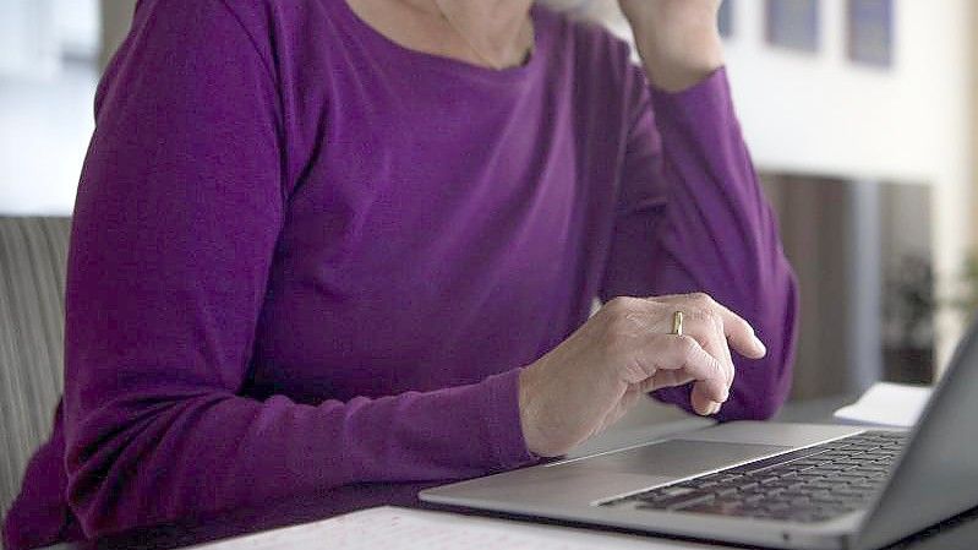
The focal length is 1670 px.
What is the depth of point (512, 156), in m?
1.26
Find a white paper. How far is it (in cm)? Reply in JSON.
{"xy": [888, 404], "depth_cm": 122.1}
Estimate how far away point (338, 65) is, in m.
1.11
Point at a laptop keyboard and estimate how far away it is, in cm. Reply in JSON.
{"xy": [785, 483], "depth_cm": 83.6}
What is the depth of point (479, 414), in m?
0.90
